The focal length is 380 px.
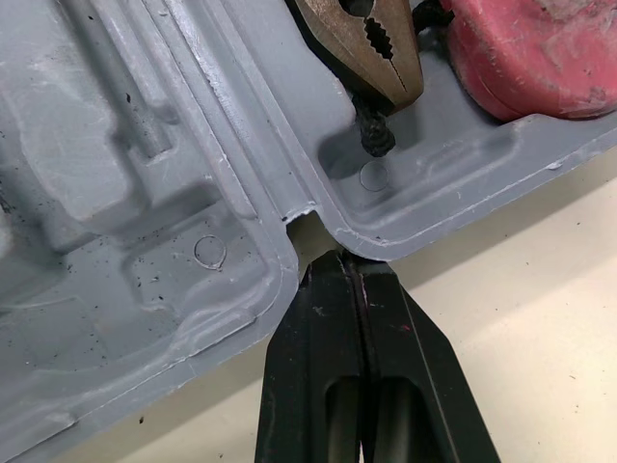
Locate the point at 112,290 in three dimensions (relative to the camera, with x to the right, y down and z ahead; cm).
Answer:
(-5.2, 1.6, 9.8)

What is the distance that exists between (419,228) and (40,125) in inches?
3.40

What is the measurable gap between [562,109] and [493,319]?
0.058 metres

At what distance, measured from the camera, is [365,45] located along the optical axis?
0.086 m

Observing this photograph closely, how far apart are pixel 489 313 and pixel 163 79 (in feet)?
0.343

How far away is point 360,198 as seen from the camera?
0.337 feet

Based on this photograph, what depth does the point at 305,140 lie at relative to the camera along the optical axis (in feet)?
0.275

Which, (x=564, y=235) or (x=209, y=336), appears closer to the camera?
(x=209, y=336)

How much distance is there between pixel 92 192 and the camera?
0.265ft

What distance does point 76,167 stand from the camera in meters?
0.081

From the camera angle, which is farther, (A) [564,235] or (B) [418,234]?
(A) [564,235]

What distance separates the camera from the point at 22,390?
0.090m

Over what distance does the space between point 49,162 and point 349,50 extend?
7.1cm

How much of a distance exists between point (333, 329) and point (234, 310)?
0.030 metres

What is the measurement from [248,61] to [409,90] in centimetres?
3.7

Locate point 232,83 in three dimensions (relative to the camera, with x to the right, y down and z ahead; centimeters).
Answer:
(-1.7, -3.3, 8.3)

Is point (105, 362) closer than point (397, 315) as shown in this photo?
No

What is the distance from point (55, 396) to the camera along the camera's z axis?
0.087 meters

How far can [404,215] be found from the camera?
0.297 feet

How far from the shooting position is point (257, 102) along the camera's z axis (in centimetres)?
8.3

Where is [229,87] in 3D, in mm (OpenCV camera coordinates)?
(-18, -32, 82)
